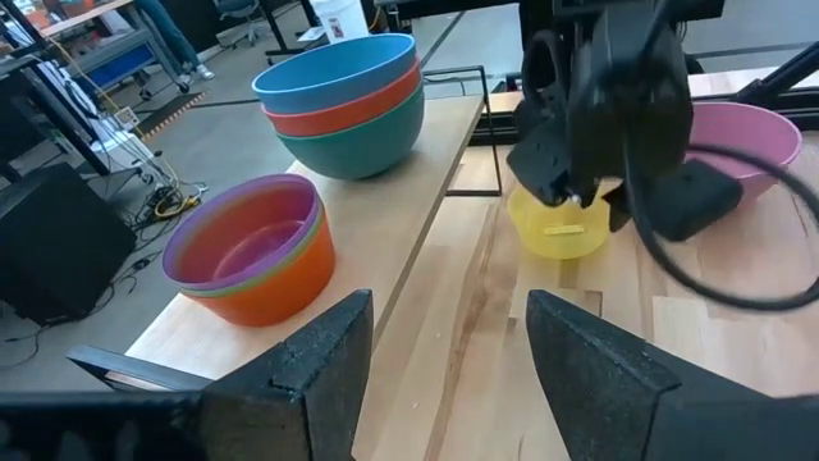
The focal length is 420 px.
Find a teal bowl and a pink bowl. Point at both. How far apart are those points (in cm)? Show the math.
Teal bowl: pixel (348, 154), depth ≈ 36.1 cm
Pink bowl: pixel (744, 127), depth ≈ 46.2 cm
Difference in the image plane ≈ 43.2 cm
Depth difference = 46.2 − 36.1 = 10.1 cm
Distance = √(difference in the image plane² + depth difference²) = √(43.2² + 10.1²) = 44.4 cm
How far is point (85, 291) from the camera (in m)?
2.093
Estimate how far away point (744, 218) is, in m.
0.439
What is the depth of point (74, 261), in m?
2.072
